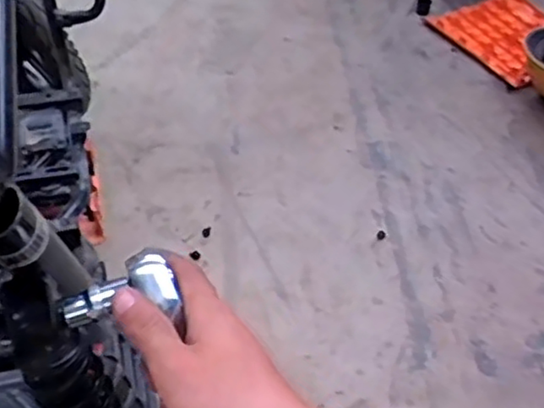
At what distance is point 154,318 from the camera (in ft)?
1.12

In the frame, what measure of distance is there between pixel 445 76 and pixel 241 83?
0.48 meters

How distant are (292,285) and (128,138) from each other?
51.0 cm

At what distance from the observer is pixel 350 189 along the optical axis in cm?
123.3

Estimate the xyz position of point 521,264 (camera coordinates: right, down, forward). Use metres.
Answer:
(0.435, 0.105, 1.101)

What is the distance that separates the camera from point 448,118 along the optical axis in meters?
1.42

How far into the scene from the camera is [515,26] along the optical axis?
1.69 m

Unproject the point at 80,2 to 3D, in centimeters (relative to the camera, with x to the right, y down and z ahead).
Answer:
(-27.2, -28.7, 97.7)

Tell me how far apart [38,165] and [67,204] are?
7.3 cm

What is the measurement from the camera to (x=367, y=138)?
1341 millimetres

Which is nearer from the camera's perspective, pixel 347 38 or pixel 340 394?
pixel 340 394

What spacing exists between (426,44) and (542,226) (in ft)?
2.07

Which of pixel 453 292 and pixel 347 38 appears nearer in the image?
pixel 453 292

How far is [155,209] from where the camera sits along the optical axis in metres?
1.20

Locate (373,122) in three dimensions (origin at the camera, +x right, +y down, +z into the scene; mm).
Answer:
(216, -172, 1378)

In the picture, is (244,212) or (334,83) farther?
(334,83)

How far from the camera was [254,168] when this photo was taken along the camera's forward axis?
4.144 feet

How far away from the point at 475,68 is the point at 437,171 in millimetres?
398

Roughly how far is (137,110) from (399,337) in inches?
29.43

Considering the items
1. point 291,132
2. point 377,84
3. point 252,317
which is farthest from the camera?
point 377,84

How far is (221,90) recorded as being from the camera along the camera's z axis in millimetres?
1439

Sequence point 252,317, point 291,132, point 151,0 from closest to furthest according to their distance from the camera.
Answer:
1. point 252,317
2. point 291,132
3. point 151,0

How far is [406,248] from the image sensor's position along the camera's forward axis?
1.13 m
